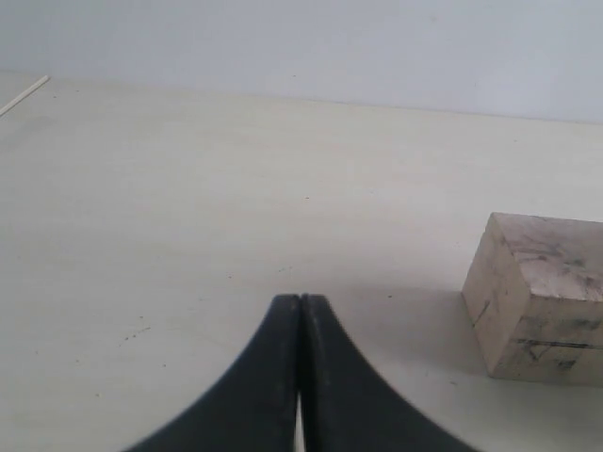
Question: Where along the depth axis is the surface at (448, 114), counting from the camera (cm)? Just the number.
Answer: 65.2

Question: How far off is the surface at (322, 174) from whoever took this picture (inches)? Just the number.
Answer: 19.5

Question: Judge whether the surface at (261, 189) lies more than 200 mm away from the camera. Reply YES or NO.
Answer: YES.

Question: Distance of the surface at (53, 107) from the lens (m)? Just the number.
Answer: 0.588

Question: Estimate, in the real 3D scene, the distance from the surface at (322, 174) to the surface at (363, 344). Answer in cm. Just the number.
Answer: 22.4

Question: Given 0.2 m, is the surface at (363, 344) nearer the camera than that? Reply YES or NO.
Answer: NO.

